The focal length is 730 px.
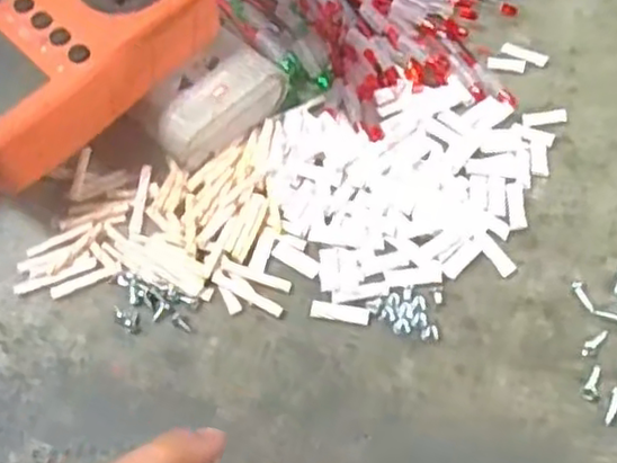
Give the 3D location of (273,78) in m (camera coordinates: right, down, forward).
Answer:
(-0.016, -0.069, 0.335)

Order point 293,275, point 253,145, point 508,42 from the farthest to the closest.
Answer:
point 508,42 → point 253,145 → point 293,275

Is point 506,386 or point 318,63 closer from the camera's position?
point 506,386

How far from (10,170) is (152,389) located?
0.343 ft

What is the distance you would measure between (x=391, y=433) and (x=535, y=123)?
0.538 ft

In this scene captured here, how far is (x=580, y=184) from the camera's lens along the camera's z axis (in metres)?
0.329

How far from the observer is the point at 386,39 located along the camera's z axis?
361mm

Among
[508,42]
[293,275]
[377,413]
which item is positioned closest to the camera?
[377,413]

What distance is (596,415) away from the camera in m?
0.270

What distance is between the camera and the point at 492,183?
327mm

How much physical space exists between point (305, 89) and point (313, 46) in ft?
0.067

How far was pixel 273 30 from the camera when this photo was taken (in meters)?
0.361

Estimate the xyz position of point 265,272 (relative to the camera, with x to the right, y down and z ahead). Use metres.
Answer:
(-0.018, 0.017, 0.305)

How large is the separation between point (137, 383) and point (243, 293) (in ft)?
0.182

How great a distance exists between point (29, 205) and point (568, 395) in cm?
23.8

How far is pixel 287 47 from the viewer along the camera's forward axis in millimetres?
356

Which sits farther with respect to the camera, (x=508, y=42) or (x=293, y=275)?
(x=508, y=42)

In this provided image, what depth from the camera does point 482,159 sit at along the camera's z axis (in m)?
0.334

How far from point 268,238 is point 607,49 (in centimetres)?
19.8

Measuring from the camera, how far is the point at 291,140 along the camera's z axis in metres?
0.339

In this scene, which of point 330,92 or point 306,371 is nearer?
point 306,371

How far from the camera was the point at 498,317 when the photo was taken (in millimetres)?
294

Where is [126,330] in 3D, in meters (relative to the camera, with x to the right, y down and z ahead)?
(-0.074, 0.040, 0.292)
